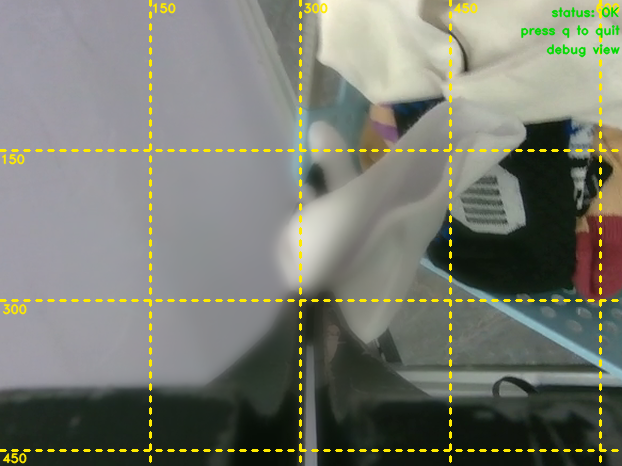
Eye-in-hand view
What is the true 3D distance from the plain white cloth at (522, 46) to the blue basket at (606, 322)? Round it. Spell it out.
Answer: Seventeen centimetres.
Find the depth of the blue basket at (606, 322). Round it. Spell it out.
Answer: Twenty-six centimetres.
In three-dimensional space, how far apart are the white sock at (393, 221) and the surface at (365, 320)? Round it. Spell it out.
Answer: Four centimetres.
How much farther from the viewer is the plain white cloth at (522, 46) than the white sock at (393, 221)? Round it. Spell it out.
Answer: Five centimetres.
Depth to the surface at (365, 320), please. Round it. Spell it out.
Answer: Sixteen centimetres.
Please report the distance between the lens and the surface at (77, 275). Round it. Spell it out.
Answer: Thirty-eight centimetres.
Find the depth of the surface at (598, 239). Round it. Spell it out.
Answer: Twenty-five centimetres.
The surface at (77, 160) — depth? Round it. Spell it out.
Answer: Forty centimetres.
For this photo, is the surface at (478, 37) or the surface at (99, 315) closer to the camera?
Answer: The surface at (478, 37).
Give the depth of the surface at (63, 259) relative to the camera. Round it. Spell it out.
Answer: Thirty-eight centimetres.
